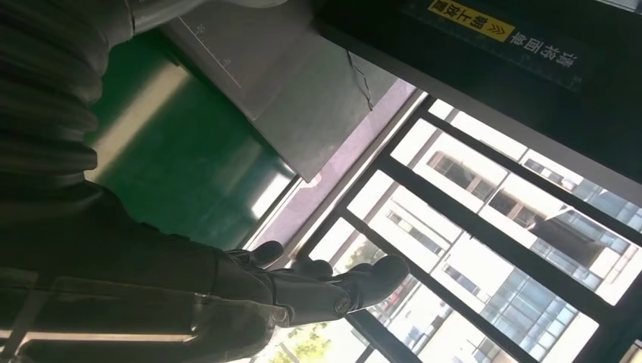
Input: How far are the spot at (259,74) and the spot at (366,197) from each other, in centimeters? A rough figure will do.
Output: I get 239cm.
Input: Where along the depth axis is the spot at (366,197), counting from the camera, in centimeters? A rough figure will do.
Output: It's roughly 274cm from the lens.
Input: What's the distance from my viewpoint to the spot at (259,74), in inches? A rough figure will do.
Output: The depth is 16in.
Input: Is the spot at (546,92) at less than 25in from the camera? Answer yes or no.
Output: yes
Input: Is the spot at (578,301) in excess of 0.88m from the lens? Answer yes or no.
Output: yes
